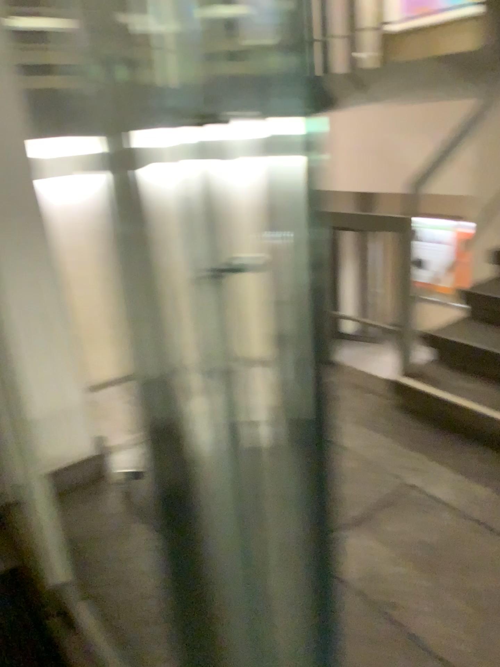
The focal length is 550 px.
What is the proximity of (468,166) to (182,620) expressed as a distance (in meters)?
2.23

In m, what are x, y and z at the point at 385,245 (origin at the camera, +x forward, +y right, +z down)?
(2.81, 0.70, -0.42)

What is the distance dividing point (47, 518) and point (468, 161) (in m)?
2.32

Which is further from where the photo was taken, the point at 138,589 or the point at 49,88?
the point at 49,88

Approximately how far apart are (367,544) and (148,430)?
1.27 m

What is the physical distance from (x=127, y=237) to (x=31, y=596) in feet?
4.77

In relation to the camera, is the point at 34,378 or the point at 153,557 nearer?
the point at 153,557

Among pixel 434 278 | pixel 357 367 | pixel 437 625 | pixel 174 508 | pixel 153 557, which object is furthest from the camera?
pixel 357 367

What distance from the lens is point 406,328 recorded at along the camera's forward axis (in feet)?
8.98

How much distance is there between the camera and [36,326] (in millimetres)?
2279

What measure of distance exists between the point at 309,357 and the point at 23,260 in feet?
5.07

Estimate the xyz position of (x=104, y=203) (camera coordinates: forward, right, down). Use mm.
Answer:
(2373, -626, -532)

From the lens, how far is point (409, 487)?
220 cm

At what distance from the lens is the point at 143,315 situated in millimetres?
2588

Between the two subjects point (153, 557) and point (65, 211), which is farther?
point (65, 211)

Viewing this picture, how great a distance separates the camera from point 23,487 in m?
2.01

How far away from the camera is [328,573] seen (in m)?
1.86

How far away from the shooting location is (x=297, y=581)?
6.10ft

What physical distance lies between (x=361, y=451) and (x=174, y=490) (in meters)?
0.86

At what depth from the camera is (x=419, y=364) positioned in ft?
9.10

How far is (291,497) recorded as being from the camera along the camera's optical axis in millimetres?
2312

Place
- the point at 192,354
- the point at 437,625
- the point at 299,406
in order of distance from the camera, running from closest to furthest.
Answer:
the point at 192,354, the point at 437,625, the point at 299,406

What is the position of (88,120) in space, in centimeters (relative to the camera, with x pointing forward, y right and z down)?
(222, -65, -84)
